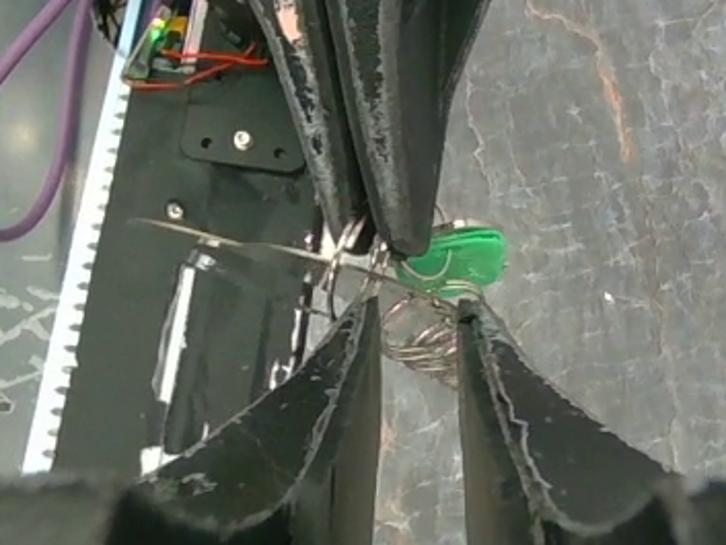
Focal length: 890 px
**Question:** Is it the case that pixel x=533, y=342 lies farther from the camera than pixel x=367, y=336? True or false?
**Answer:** True.

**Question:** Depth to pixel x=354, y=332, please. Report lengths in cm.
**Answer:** 13.2 cm.

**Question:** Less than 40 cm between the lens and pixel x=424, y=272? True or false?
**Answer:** True.

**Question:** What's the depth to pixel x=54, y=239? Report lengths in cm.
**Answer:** 48.9 cm.

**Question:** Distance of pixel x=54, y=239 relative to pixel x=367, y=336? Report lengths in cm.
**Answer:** 39.6 cm.

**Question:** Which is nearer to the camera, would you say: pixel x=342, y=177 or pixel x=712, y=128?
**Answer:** Pixel x=342, y=177.

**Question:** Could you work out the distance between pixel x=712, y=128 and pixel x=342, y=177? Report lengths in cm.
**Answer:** 42.0 cm.

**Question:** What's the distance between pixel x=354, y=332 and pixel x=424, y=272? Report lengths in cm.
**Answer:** 3.3 cm.

